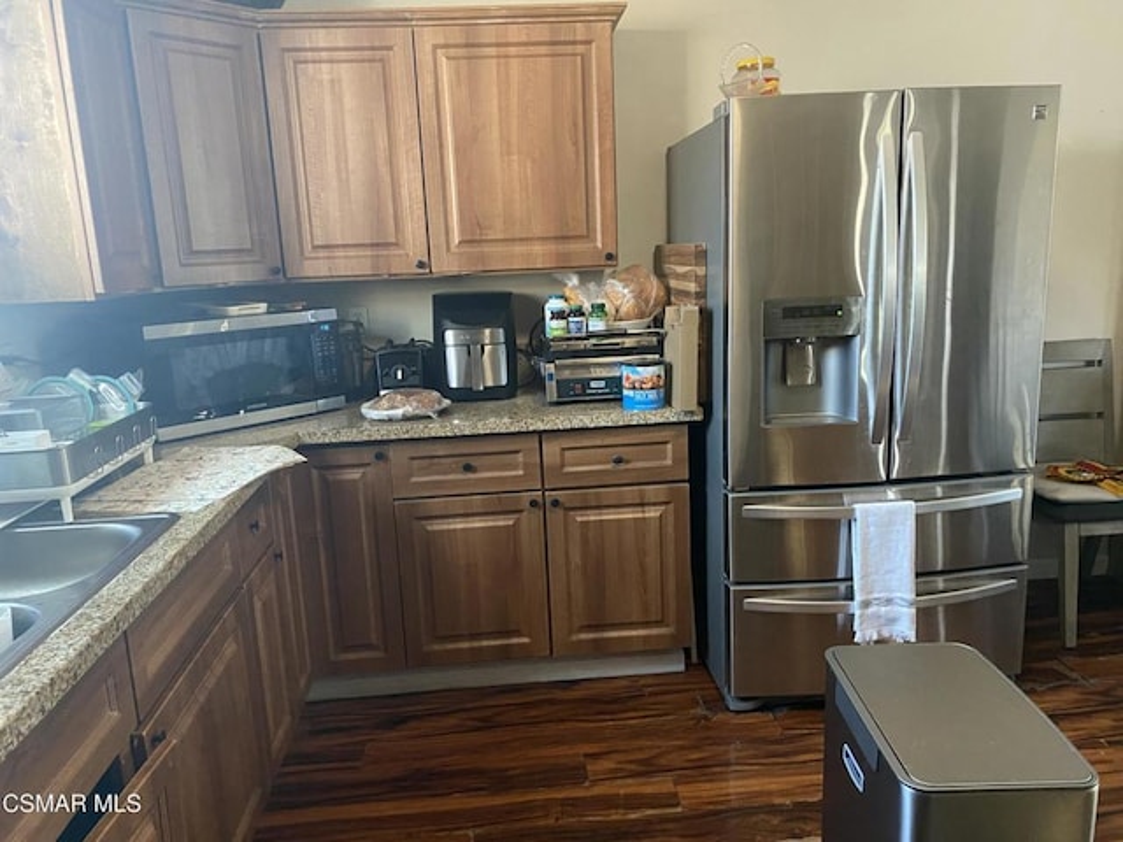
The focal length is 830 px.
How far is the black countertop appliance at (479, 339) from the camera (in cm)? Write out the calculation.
Endpoints: (474, 292), (474, 400)
Actual span ≈ 35.6 cm
Span in the image = 400 − 292 = 108 px
Depth = focal length × actual span ÷ span in the image = 830 × 35.6 ÷ 108 = 273.6 cm
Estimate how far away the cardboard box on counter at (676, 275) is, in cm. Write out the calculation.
Endpoints: (679, 243), (679, 304)
Actual span ≈ 19.3 cm
Span in the image = 304 − 243 = 61 px
Depth = focal length × actual span ÷ span in the image = 830 × 19.3 ÷ 61 = 262.6 cm
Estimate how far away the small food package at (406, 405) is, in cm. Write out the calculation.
Endpoints: (360, 409), (450, 400)
Actual span ≈ 27.3 cm
Span in the image = √((450 − 360)² + (409 − 400)²) = 90 px
Depth = focal length × actual span ÷ span in the image = 830 × 27.3 ÷ 90 = 251.8 cm
